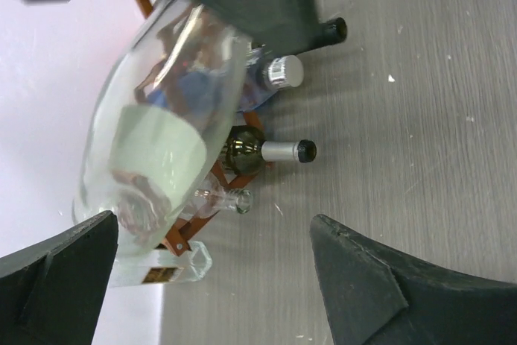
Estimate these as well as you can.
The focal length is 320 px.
If the goal is to move the gripper toward the bottle near (x=248, y=150), is the correct sideways direction left or right? Answer: right
Would translating the black cap near (x=308, y=149) in the image's +x direction increase its horizontal distance from the gripper? Reply YES or NO. Answer: YES
If the gripper travels 20 cm the way it's pointing, do its fingertips pass the point level with the bottle near (x=248, y=150)? Reply YES or NO. Answer: NO
